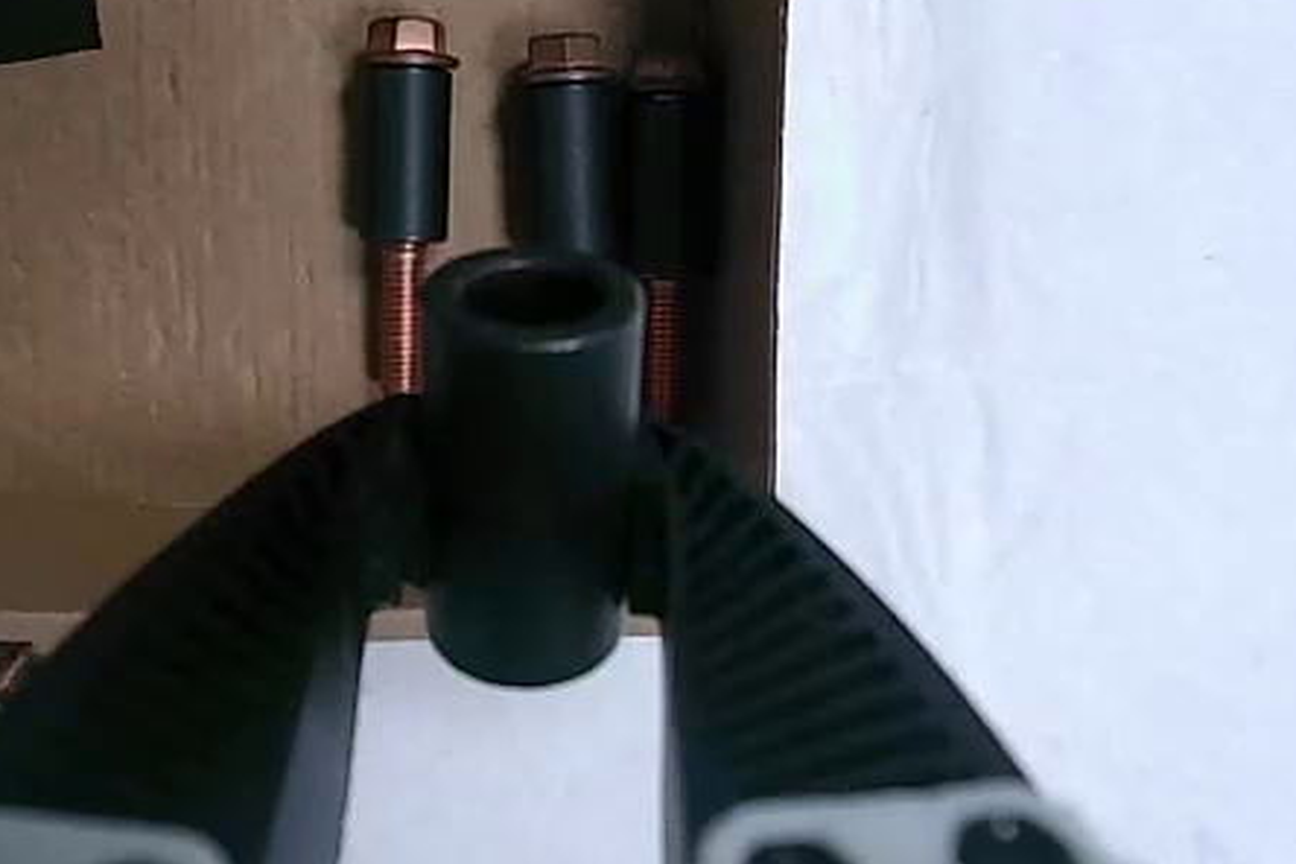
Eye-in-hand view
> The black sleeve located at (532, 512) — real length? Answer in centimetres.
4.4 cm
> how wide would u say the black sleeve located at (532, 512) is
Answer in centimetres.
2.0 cm
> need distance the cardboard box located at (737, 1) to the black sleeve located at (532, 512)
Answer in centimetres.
13.0 cm
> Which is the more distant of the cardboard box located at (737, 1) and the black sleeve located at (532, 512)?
The cardboard box
